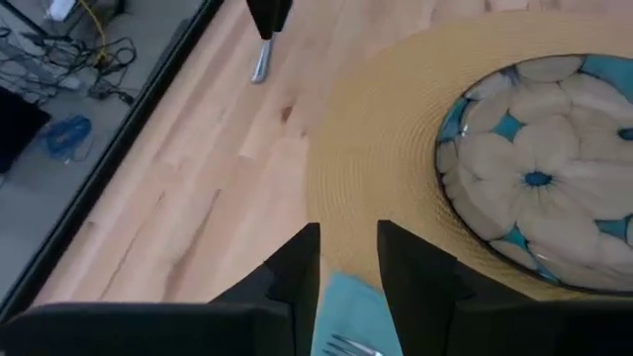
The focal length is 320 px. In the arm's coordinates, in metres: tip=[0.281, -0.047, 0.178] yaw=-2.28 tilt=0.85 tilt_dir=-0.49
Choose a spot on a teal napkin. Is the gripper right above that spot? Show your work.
Teal napkin: pixel (354, 315)
Where the gripper would land: (386, 302)
Offset right in the picture ≈ -0.025 m
Offset up in the picture ≈ -0.011 m
Picture right, in the arm's axes = (cos(yaw), sin(yaw)) = (cos(-2.28), sin(-2.28)) = (-0.651, -0.759)
Picture up, in the arm's axes = (-sin(yaw), cos(yaw)) = (0.759, -0.651)
Move = offset right × picture right + offset up × picture up = -0.025 × (-0.651, -0.759) + (-0.011) × (0.759, -0.651) = (0.008, 0.026) m
New position = tip + move = (0.281, -0.047) + (0.008, 0.026) = (0.289, -0.021) m
Length of the move = √(0.008² + 0.026²) = 0.027 m
Lined up (within 0.02 m)? 0.027 ≥ 0.02, so no
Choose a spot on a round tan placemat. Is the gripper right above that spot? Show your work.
Round tan placemat: pixel (372, 179)
Where the gripper would land: (386, 302)
Offset right in the picture ≈ -0.002 m
Offset up in the picture ≈ 0.118 m
Picture right, in the arm's axes = (cos(yaw), sin(yaw)) = (cos(-2.28), sin(-2.28)) = (-0.651, -0.759)
Picture up, in the arm's axes = (-sin(yaw), cos(yaw)) = (0.759, -0.651)
Move = offset right × picture right + offset up × picture up = -0.002 × (-0.651, -0.759) + 0.118 × (0.759, -0.651) = (0.091, -0.075) m
New position = tip + move = (0.281, -0.047) + (0.091, -0.075) = (0.372, -0.122) m
Length of the move = √(0.091² + (-0.075)²) = 0.118 m
Lined up (within 0.02 m)? 0.118 ≥ 0.02, so no
